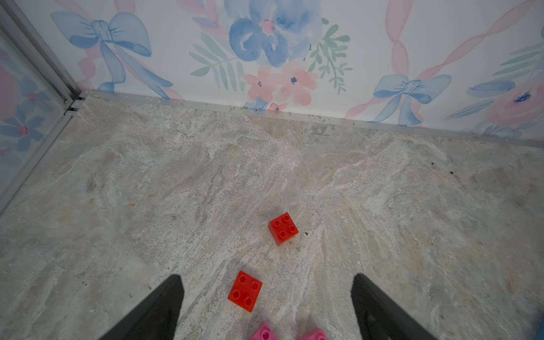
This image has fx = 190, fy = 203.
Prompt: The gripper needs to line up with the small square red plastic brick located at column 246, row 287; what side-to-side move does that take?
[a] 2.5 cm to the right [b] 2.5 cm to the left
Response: b

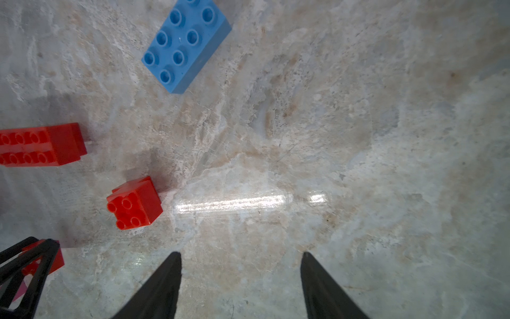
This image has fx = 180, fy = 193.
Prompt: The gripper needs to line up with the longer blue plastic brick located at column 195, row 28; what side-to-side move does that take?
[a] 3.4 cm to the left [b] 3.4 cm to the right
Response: a

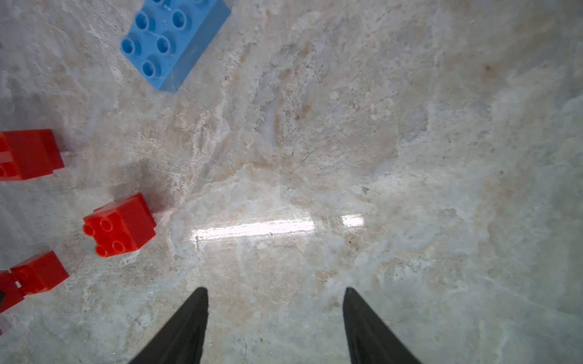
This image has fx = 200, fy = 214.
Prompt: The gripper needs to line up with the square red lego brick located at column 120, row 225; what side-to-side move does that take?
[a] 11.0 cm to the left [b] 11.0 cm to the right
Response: a

